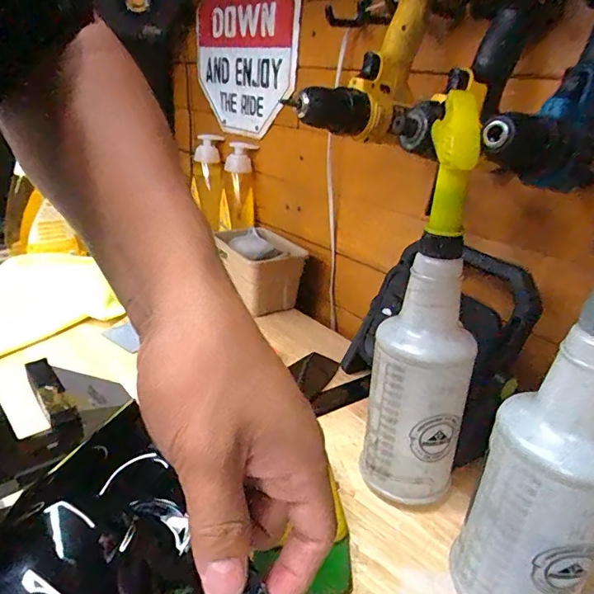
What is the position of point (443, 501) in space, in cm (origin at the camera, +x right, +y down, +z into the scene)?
(13.5, 18.8, 42.0)

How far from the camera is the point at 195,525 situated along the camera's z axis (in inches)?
6.88

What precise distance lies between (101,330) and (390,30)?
0.555 m

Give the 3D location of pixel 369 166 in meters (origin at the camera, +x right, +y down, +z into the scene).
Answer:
(0.104, -0.188, 0.658)

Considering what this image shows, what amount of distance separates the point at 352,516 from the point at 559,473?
19.8 cm

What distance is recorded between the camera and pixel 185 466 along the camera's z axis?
0.167 metres

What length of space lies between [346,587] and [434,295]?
0.231 metres

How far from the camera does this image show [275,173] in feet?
2.663

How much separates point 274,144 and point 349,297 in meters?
0.303

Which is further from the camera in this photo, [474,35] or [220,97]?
[220,97]

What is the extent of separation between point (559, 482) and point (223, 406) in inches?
8.39

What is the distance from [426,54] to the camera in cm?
54.7

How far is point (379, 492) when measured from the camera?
42.6 centimetres

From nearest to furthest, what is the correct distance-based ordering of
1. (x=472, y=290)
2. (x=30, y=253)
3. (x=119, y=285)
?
(x=119, y=285) → (x=472, y=290) → (x=30, y=253)

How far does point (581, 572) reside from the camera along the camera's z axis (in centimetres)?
28.7

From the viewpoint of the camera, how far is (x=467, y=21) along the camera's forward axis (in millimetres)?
505

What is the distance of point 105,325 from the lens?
664mm

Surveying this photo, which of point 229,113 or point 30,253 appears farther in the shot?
point 229,113

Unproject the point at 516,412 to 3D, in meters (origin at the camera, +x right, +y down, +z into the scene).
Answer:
(0.145, 0.076, 0.301)

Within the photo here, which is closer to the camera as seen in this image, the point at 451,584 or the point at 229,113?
the point at 451,584

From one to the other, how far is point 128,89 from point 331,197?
461 mm

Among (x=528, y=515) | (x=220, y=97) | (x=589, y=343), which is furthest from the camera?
(x=220, y=97)

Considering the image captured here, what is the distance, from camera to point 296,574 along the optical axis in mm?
195
